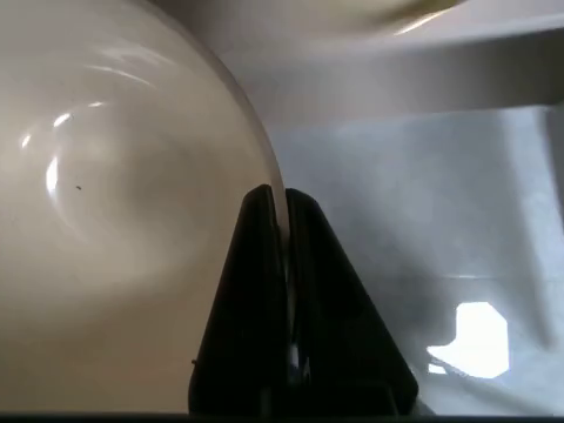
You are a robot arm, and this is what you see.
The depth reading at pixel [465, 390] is 0.641 meters.
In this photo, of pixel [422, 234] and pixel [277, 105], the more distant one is pixel [422, 234].
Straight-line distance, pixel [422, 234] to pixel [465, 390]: 0.268 meters.
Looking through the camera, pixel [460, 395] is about 0.643 meters away.
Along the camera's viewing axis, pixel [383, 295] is 0.634 meters out.
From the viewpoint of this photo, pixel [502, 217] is 0.589 meters away.
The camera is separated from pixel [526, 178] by 0.578 meters.
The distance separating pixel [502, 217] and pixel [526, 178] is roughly 0.065 meters.
